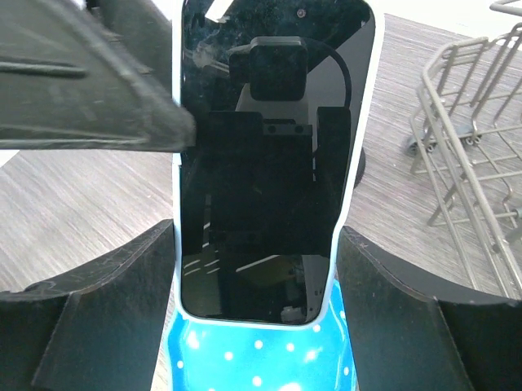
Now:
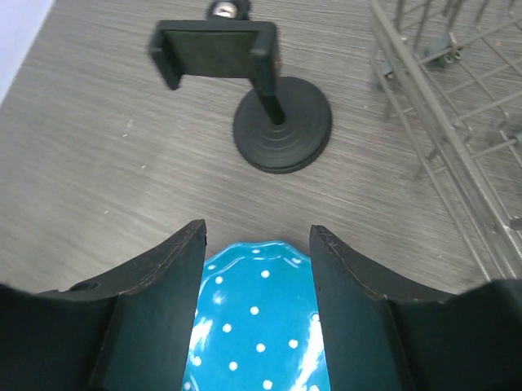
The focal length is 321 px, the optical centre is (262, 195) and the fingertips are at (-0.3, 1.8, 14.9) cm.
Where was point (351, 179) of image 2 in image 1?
[371, 218]
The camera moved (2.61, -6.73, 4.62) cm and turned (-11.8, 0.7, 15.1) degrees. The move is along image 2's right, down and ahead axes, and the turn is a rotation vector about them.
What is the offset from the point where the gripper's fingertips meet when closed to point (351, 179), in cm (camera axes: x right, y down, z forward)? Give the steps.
In image 1: (371, 218)
Lens distortion: small
With the camera's turn undone = (371, 218) rotated by (11.8, -0.7, -15.1) degrees = (362, 123)
Shift in y = 123 - 179 = -56 px
Pixels from centre = 123 - 195 = -72 px
Depth = (focal length * move down - pixels from centre * move ahead) / shift = (321 * (-6.73) - (-72) * 4.62) / (-56) = (-2160.33 - (-332.64)) / (-56) = -1827.69 / (-56) = 32.6 cm
Right of the camera = (x - centre x) * depth / focal length = (351 - 262) * 32.6 / 321 = 9.0 cm
Down from the camera = (y - centre y) * depth / focal length = (179 - 195) * 32.6 / 321 = -1.6 cm
From the fingertips = (right, down, depth) - fingertips = (9.0, -1.6, 32.6) - (-0.3, 1.8, 14.9) = (9.3, -3.4, 17.7) cm
Between the fingers? no
